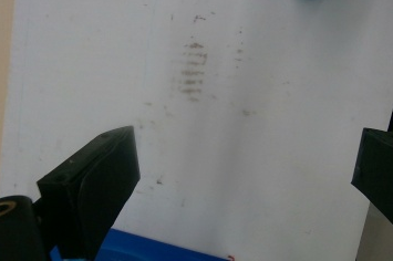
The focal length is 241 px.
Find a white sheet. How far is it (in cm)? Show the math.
Pixel: (263, 162)
Edge pixels: (5, 128), (385, 128)
Apparent size = 385 − 5 = 380 px
Actual size ≈ 50.0 cm
Distance from the camera = focal length × actual size ÷ apparent size = 241 × 50.0 ÷ 380 = 31.7 cm
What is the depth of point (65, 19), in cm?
31.8
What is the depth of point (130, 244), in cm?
30.5
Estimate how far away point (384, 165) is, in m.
0.076
